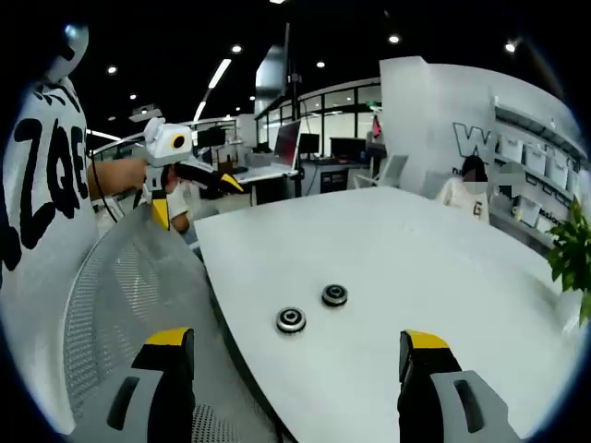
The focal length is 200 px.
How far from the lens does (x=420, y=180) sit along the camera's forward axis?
1805 mm

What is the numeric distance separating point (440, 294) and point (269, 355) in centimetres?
31.5

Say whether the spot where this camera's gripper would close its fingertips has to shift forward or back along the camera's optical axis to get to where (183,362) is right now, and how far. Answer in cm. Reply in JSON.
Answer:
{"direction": "back", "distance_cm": 6.3}

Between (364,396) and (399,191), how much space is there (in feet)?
3.23

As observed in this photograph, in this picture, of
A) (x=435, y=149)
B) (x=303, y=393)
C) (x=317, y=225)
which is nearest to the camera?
(x=303, y=393)

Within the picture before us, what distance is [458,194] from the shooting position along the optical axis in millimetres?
1000

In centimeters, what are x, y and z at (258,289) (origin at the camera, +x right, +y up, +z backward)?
(-6.6, -9.3, -31.5)

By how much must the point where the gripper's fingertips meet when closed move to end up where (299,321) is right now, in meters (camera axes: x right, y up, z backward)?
(-0.001, -0.056, -0.119)

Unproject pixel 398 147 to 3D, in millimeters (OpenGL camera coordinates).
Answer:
(1220, 1054, -1975)

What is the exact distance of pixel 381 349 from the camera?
0.21 m

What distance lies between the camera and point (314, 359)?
205 millimetres

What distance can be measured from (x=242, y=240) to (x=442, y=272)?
474mm

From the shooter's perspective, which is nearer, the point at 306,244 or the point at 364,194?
the point at 306,244

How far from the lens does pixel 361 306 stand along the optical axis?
0.916 feet

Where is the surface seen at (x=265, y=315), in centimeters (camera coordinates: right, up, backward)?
(-4.7, -11.9, -26.8)

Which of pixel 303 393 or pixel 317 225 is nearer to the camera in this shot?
pixel 303 393

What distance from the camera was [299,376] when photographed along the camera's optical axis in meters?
0.18

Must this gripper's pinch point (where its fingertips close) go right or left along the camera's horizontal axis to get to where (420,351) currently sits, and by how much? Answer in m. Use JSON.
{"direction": "right", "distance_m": 0.058}

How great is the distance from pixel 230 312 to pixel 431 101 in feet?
8.26

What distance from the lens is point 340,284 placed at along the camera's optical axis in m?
0.33

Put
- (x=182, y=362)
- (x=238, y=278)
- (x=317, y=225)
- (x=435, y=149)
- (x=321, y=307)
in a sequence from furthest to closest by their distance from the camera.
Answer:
(x=435, y=149)
(x=317, y=225)
(x=238, y=278)
(x=321, y=307)
(x=182, y=362)

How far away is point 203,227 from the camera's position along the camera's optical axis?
52.8 cm

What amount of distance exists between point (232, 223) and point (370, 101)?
11.145ft

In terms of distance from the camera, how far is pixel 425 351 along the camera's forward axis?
69 mm

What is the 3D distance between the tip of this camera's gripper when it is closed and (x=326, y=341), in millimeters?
135

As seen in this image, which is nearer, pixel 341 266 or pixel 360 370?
pixel 360 370

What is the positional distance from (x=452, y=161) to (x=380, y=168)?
36.33 inches
